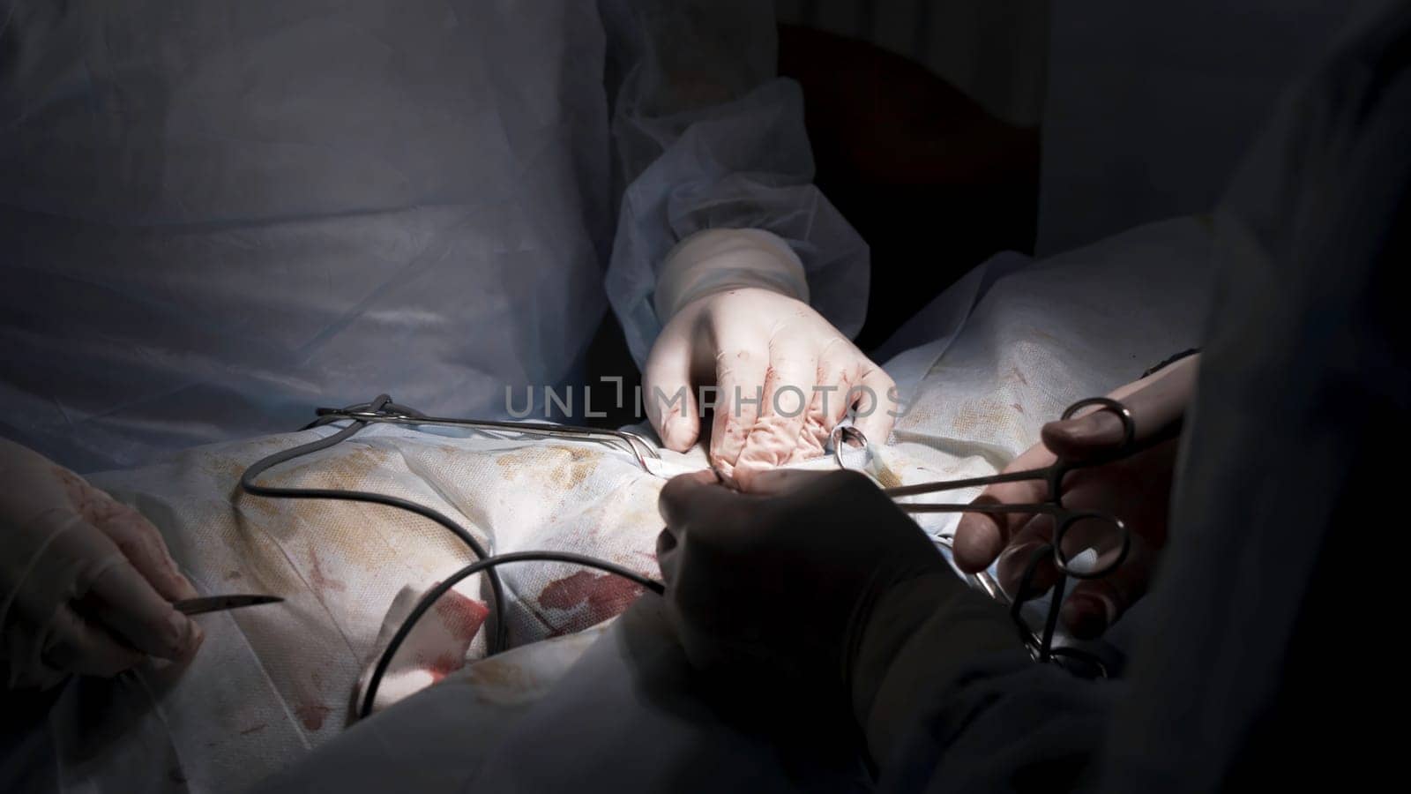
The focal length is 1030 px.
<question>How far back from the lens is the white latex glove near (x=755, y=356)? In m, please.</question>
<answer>0.625 meters</answer>
